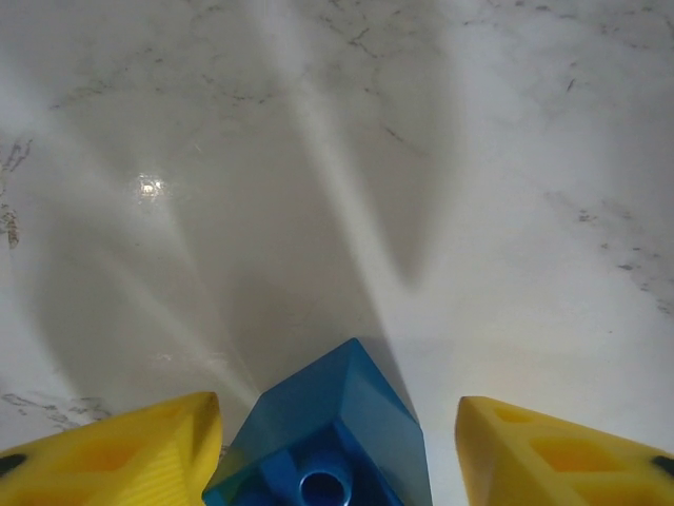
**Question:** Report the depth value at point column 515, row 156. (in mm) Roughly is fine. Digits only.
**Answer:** 95

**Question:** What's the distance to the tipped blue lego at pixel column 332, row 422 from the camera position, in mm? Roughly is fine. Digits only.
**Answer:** 69

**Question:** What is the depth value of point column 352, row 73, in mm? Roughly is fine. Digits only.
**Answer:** 96

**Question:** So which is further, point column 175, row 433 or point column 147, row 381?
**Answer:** point column 147, row 381

